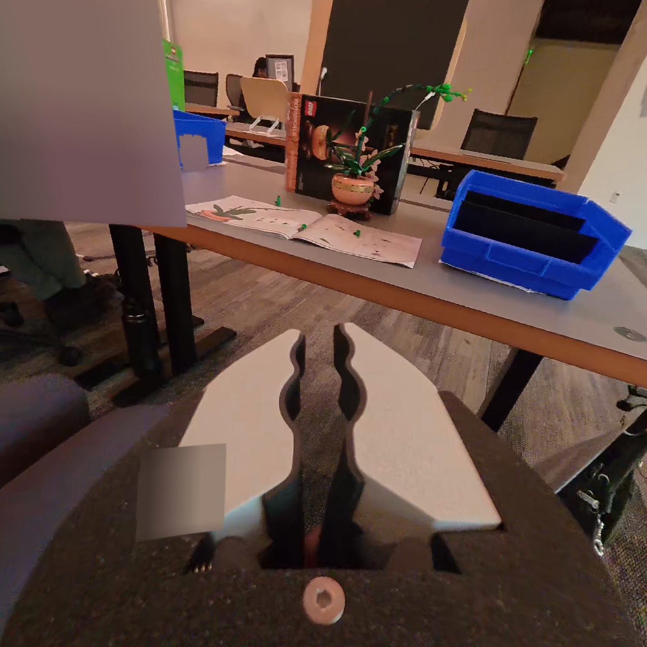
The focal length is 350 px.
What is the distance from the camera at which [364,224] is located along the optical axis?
2.301 feet

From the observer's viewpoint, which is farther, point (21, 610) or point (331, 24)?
point (331, 24)

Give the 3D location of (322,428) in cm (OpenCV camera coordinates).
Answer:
(0.1, 36.3, 115.8)

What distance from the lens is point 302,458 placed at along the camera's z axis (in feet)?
3.418

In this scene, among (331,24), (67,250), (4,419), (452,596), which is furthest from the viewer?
(67,250)

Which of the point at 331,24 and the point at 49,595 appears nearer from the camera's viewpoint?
the point at 49,595

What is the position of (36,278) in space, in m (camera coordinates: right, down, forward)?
(-1.062, -0.157, 1.336)

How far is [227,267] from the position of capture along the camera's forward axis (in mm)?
2222

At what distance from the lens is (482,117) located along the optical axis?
2.680m

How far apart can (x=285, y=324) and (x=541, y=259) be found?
1.348m

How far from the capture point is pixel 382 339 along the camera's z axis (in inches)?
67.89

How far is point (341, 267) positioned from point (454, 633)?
45.7 centimetres

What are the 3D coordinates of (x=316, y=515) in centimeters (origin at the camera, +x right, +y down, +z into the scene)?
(-1.4, 52.2, 88.9)

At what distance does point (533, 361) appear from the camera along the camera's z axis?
0.760 metres

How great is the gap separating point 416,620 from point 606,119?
217.33 inches

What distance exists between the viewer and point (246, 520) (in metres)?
0.062

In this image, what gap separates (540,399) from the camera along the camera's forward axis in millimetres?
1455

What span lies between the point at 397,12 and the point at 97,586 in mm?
1019

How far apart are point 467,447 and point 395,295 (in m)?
0.394

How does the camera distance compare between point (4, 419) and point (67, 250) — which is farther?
point (67, 250)

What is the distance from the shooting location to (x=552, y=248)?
525mm

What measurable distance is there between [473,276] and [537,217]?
0.195m

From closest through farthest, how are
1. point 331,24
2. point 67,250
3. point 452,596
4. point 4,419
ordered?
point 452,596 < point 4,419 < point 331,24 < point 67,250
